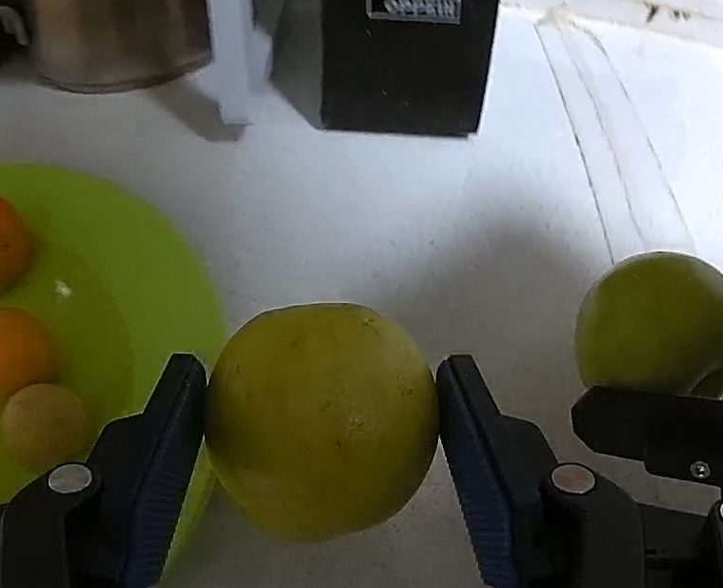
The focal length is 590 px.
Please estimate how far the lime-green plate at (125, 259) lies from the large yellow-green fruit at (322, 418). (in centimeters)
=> About 13.9 cm apart.
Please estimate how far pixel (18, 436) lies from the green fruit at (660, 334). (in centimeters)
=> About 17.9 cm apart.
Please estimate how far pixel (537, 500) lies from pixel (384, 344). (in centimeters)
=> About 4.5 cm apart.
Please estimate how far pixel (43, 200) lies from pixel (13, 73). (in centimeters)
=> About 16.2 cm apart.
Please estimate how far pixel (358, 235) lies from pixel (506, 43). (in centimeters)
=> About 20.7 cm apart.
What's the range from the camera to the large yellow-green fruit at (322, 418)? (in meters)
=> Roughly 0.104 m.
